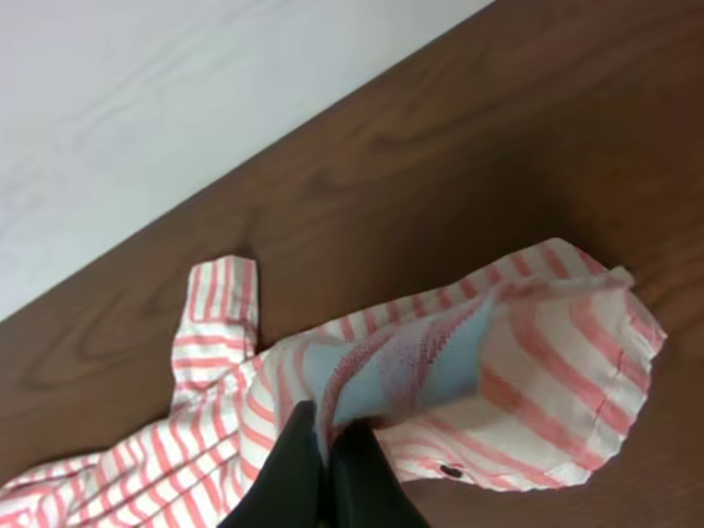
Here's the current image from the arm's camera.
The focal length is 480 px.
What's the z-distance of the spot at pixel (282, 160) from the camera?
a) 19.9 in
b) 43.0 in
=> a
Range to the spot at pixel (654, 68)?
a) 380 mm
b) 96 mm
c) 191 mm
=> a
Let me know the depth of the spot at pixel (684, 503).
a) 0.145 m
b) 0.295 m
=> b
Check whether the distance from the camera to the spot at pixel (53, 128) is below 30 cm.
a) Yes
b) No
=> b
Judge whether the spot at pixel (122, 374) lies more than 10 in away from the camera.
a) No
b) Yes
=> b
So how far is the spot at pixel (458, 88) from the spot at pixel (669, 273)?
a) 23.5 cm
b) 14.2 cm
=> a
